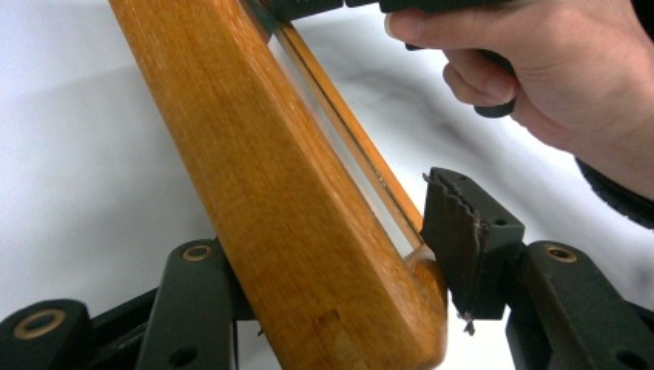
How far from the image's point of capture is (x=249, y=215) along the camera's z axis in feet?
0.23

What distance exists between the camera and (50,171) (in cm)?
11.9

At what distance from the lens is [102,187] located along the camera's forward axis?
0.407ft

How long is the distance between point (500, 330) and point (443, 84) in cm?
18.2

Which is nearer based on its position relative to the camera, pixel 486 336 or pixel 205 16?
pixel 205 16

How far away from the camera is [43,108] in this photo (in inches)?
5.12

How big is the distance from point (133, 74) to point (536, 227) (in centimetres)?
24.7

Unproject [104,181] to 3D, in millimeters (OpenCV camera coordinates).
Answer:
(-84, -2, 125)

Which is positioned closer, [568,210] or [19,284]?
[19,284]

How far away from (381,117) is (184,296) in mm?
173

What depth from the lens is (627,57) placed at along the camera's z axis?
13.4cm

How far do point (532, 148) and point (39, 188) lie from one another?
30.8 cm

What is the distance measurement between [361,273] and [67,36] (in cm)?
17.3

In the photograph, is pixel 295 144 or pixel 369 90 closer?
pixel 295 144

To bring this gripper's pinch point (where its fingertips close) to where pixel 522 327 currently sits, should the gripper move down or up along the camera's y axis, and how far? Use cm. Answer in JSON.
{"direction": "down", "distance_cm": 2.2}

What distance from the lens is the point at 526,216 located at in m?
0.22

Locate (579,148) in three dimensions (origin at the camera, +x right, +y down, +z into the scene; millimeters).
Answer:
(131, -19, 173)

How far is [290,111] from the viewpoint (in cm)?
7.3

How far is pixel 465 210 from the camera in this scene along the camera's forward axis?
79 millimetres

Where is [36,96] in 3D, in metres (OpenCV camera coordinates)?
(-0.115, -0.035, 0.131)

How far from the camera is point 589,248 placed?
0.23 meters

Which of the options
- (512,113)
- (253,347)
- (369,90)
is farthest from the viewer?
(369,90)

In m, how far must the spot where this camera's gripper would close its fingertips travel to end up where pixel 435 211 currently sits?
0.03

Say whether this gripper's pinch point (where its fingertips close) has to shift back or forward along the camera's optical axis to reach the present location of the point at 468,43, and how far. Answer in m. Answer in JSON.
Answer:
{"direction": "forward", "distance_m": 0.026}

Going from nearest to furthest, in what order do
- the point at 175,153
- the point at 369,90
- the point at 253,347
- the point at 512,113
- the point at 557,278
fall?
the point at 557,278 < the point at 253,347 < the point at 175,153 < the point at 512,113 < the point at 369,90

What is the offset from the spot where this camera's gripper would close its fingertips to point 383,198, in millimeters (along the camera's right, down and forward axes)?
(13, -2, 21)
